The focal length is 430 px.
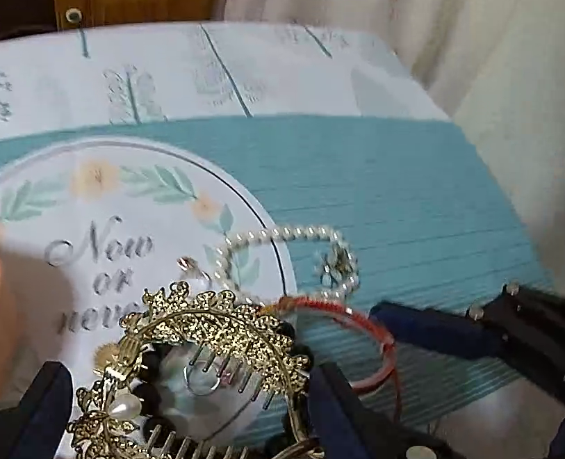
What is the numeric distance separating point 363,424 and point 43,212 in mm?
203

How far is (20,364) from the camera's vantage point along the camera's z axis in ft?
0.535

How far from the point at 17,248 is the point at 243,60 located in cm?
24.3

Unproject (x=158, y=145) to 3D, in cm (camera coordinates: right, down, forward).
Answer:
(-7.8, -5.5, 26.3)

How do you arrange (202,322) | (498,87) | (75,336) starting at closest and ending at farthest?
(202,322), (75,336), (498,87)

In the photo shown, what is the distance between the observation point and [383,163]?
1.039 feet

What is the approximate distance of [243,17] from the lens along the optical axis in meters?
0.741

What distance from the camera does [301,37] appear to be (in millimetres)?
401

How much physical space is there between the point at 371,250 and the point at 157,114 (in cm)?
16.9

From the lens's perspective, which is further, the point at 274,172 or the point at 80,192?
the point at 274,172

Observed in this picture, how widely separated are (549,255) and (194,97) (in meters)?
0.323

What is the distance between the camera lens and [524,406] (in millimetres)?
234

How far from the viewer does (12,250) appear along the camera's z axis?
0.194m

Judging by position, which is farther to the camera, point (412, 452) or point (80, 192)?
point (80, 192)

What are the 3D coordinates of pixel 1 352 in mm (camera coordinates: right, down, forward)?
(-118, 52, 147)

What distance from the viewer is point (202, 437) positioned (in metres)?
0.173

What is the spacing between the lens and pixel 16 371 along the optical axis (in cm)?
16.1
